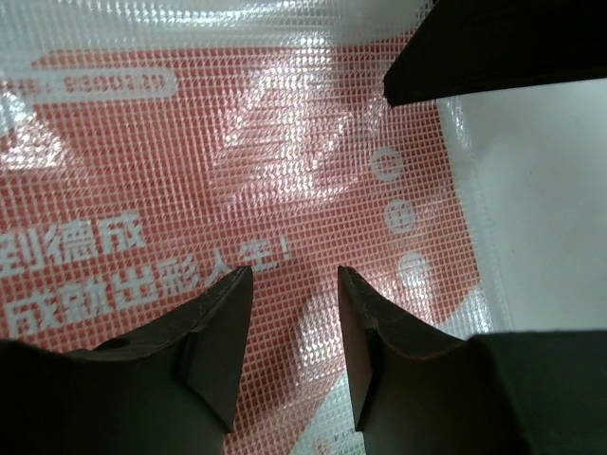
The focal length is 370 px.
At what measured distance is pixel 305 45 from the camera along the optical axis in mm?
173

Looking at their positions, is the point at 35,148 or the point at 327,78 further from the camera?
the point at 327,78

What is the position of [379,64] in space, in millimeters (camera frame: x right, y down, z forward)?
(37, -85, 187)

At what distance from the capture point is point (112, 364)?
46 mm

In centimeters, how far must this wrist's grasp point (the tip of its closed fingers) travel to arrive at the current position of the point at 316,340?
3.4

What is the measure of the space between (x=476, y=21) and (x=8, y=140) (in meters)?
0.16

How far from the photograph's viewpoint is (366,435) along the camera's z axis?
3.09 inches

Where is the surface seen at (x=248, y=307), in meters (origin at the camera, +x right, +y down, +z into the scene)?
(-0.022, 0.029, 0.142)

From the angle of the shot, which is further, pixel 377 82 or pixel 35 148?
pixel 377 82

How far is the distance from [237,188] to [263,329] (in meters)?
0.06

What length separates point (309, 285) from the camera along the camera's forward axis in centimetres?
16.1

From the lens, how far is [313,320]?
6.33 inches

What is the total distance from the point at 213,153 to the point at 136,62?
0.04m

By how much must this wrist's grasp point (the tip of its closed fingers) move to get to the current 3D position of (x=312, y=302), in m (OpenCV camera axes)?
(0.009, 0.014, 0.011)

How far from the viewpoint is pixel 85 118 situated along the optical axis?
13.4 cm

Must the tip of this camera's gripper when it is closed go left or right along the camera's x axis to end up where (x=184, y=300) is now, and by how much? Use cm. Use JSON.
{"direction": "left", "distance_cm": 4.1}

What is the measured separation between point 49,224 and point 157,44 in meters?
0.08

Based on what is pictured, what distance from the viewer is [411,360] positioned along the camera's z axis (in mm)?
43

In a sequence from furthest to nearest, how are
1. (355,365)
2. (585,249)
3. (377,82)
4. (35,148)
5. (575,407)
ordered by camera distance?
1. (585,249)
2. (377,82)
3. (35,148)
4. (355,365)
5. (575,407)

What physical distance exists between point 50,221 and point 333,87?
0.13 meters

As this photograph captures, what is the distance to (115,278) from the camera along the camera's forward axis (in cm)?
13.3

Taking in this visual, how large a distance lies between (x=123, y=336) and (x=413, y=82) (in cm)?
12.3

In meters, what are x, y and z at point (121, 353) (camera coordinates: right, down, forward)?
(-0.032, 0.021, 0.064)

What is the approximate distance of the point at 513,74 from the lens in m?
0.12

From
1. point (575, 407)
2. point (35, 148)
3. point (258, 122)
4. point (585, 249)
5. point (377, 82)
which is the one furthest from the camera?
point (585, 249)

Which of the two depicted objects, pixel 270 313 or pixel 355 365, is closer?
pixel 355 365

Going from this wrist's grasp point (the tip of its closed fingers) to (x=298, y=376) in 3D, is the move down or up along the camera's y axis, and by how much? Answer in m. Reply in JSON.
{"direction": "down", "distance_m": 0.044}
